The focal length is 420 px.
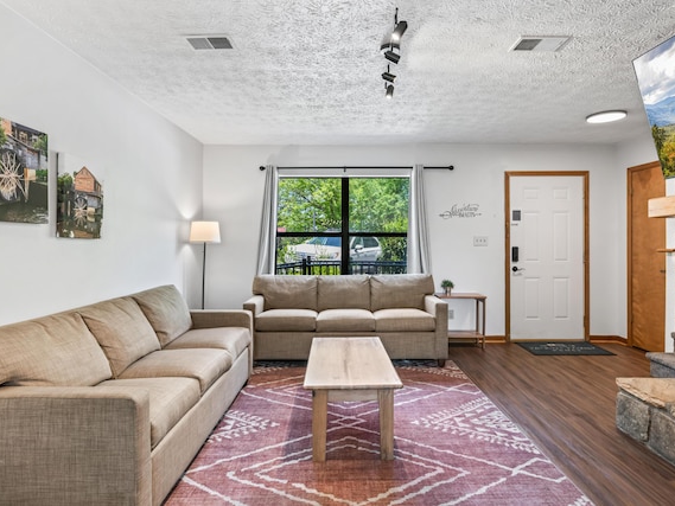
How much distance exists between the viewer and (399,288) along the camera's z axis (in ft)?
15.7

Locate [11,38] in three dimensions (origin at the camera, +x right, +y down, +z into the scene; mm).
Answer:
(-1742, -1147, 2276)

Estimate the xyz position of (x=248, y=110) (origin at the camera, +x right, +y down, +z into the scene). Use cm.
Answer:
(-84, -135, 400)

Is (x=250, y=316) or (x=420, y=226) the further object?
(x=420, y=226)

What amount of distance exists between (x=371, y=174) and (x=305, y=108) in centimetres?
166

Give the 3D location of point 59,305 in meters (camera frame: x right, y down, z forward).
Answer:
(-1.73, 0.32, 2.64)

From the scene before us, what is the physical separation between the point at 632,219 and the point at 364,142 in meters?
3.37

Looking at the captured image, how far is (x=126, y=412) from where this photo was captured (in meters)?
1.68

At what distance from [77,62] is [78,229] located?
3.68ft

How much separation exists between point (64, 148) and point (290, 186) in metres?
3.01

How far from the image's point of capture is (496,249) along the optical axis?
17.2ft

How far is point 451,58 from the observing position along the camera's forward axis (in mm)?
2847

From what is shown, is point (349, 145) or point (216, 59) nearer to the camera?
point (216, 59)

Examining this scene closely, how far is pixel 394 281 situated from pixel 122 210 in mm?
2864

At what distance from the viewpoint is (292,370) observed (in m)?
4.10

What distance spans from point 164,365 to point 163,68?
2.09 meters

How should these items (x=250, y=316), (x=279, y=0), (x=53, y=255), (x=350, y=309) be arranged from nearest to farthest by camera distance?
(x=279, y=0)
(x=53, y=255)
(x=250, y=316)
(x=350, y=309)

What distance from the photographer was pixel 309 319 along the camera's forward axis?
13.9ft

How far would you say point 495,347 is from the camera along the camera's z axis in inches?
195

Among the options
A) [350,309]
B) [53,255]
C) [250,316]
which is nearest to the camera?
[53,255]

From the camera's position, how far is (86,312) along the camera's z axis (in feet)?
8.60

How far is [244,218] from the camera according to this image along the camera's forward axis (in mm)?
5410
